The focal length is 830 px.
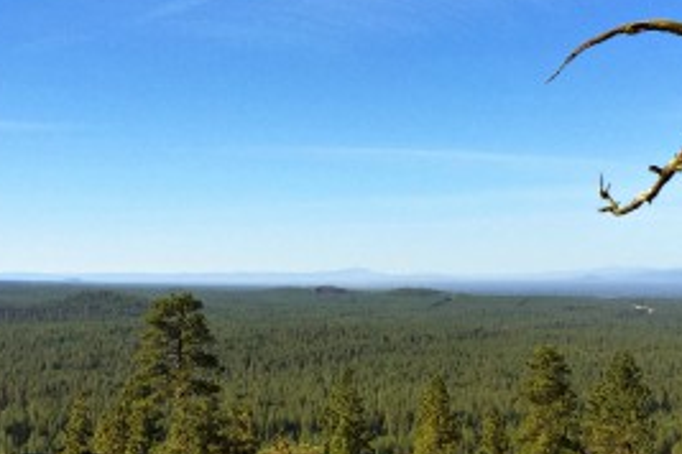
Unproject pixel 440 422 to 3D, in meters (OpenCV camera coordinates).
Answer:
(5.08, 9.93, 41.75)

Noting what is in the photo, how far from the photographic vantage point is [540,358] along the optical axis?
5506 centimetres

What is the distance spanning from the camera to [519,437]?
199 feet

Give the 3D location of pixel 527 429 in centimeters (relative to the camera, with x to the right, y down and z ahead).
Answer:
(1320, 1438, 5803)

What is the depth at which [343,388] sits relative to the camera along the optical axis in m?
47.2

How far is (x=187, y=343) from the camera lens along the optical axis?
43.4 m

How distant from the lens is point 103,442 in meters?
37.0

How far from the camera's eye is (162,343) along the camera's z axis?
4307 centimetres

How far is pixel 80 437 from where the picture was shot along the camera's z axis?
1971 inches

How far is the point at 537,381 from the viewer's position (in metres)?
55.6

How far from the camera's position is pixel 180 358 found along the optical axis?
43.2 metres

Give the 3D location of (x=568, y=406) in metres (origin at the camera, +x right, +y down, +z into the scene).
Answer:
(15.62, 12.40, 56.31)
